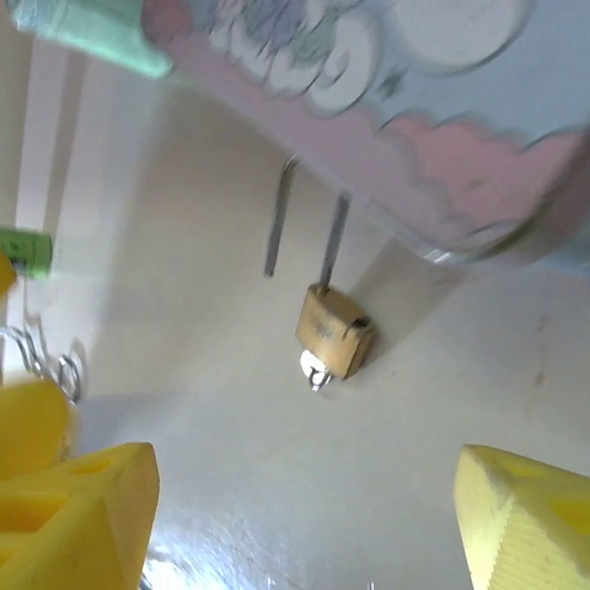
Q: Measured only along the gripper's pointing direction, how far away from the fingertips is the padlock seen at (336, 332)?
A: 8.4 centimeters along the approach axis.
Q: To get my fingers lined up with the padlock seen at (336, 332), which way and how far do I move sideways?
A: It's 1.1 centimeters to the right.
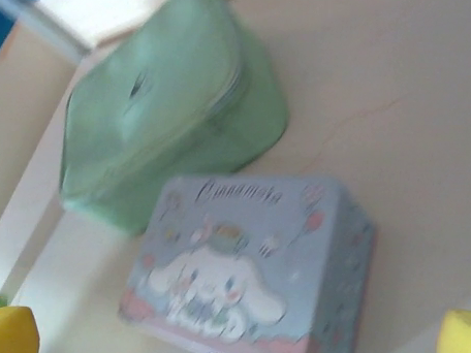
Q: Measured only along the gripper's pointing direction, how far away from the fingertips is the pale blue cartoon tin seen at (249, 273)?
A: 14.7 centimeters along the approach axis.
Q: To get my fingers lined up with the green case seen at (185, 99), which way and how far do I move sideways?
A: It's 4.9 centimeters to the left.
